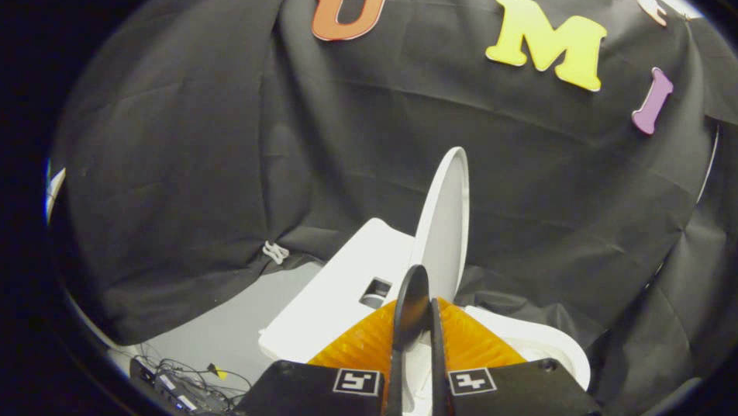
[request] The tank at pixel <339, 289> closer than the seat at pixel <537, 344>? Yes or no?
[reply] Yes
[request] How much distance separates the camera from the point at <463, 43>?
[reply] Its depth is about 60.1 cm.
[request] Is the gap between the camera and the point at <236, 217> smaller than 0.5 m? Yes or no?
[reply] No
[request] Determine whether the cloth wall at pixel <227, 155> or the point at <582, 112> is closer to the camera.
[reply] The point at <582, 112> is nearer.
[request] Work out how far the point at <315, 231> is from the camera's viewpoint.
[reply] Estimated at 133.9 cm.
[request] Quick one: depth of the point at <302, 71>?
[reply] It's about 87.9 cm away.
